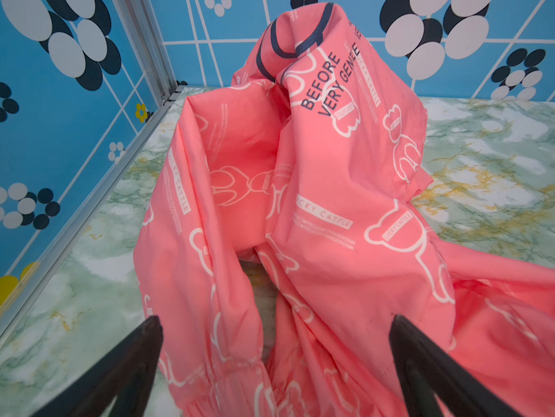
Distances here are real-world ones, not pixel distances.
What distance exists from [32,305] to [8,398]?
2.44 inches

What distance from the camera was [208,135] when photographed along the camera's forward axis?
15.6 centimetres

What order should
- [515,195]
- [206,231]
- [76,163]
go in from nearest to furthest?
1. [206,231]
2. [515,195]
3. [76,163]

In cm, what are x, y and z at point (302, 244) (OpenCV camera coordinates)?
(1.5, 1.9, 13.7)

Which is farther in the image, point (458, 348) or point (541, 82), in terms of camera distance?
point (541, 82)

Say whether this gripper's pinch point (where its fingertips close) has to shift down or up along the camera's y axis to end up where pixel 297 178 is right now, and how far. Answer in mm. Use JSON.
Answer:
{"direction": "up", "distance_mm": 62}

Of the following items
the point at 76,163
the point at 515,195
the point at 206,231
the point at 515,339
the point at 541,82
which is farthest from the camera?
the point at 541,82

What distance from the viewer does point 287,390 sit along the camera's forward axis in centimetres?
15.2

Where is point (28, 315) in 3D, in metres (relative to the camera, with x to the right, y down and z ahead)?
(-0.215, 0.086, 0.201)

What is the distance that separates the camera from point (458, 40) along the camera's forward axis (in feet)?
1.173

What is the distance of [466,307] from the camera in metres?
0.168

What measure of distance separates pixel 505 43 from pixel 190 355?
0.558 metres

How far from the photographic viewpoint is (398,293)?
13.2 cm

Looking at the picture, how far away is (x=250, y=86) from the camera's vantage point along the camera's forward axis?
0.171 meters

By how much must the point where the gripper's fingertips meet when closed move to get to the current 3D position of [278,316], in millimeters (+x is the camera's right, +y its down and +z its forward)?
(4, 34, 93)

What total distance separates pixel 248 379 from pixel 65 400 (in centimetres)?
8.6

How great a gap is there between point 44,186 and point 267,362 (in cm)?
31.6

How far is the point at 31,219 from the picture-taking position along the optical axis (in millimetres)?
262

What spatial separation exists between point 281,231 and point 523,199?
29.6 centimetres

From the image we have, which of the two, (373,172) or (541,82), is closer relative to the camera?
(373,172)

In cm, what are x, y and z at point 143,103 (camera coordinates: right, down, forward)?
(-25.0, -18.5, 41.7)

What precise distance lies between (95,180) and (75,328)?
21.9 centimetres

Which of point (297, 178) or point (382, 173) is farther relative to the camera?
point (382, 173)

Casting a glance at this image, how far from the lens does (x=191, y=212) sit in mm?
130

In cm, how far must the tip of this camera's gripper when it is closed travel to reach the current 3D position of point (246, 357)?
4.2

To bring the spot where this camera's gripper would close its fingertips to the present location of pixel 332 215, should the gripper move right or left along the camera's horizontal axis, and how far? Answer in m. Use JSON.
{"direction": "right", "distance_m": 0.033}

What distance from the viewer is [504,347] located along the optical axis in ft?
0.512
